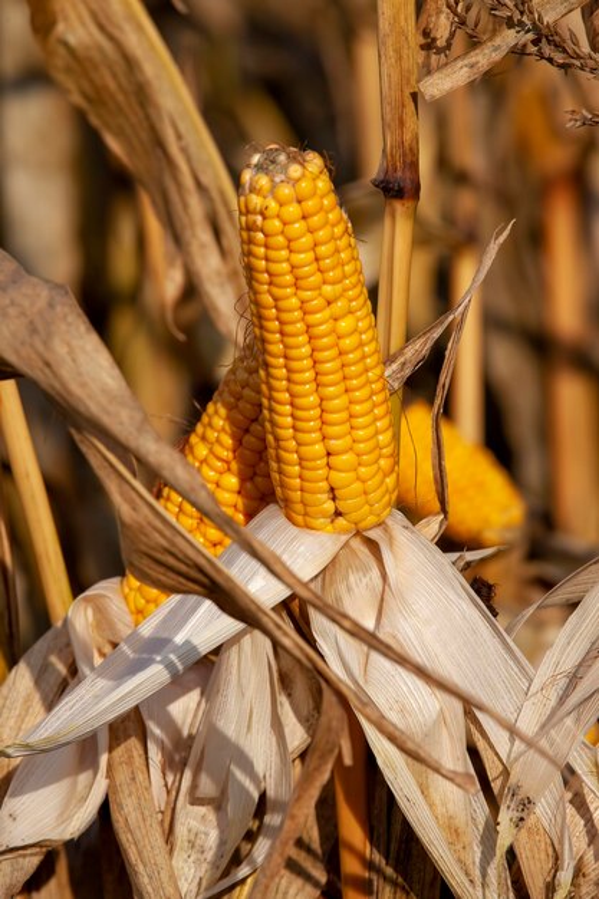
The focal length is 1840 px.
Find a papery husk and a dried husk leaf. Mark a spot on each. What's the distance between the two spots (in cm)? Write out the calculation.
Papery husk: at (417, 705), depth ≈ 66.5 cm
Dried husk leaf: at (411, 715), depth ≈ 66.3 cm
Gap across the image ≈ 0.4 cm
Depth gap = 66.5 - 66.3 = 0.2 cm
Distance = sqrt(gap across the image^2 + depth gap^2) = sqrt(0.4^2 + 0.2^2) = 0.4 cm
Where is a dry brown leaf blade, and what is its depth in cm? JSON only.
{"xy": [451, 362], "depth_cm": 71.4}
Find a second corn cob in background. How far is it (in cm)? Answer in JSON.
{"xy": [466, 483], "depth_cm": 89.4}
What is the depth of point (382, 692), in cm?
66.4
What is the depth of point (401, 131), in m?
0.69
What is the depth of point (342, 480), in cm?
66.3
